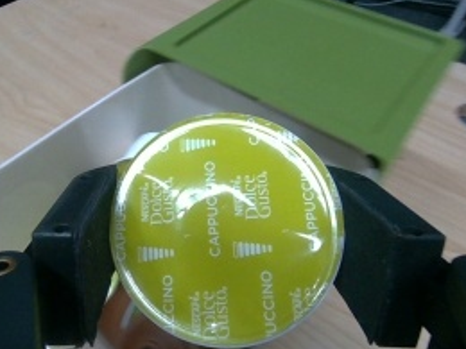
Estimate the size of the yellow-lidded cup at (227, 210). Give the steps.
Physical size ≈ 5.0 cm
Edge pixels: (227, 113), (227, 346)
Apparent size = 346 - 113 = 233 px
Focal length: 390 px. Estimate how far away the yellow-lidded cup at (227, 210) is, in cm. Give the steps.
Distance from the camera = focal length · physical size / apparent size = 390 · 5.0 / 233 = 8.4 cm
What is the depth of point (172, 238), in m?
0.085
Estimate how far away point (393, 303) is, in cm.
7.1
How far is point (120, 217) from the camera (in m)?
0.088
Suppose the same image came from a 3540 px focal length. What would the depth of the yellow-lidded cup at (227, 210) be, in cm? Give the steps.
Distance from the camera = focal length · physical size / apparent size = 3540 · 5.0 / 233 = 76.0 cm
